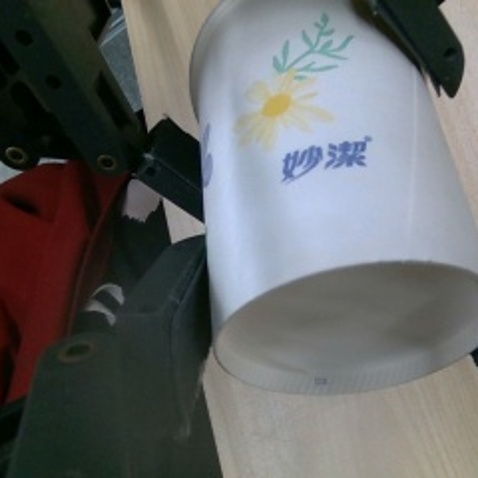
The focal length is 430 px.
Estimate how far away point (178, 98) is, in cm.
21.6
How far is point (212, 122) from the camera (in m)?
0.082
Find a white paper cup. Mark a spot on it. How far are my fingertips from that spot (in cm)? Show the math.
Where the fingertips would meet: at (330, 263), depth ≈ 11.2 cm
White paper cup: at (357, 299), depth ≈ 6.5 cm
Forward = object depth − fingertip depth = 6.5 − 11.2 = -4.7 cm
Right of the fingertips ≈ 0.0 cm
Down from the fingertips ≈ 0.3 cm
Total distance = √(forward² + right² + down²) = √((-4.7)² + 0.0² + 0.3²) = 4.7 cm
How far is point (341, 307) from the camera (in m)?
0.067
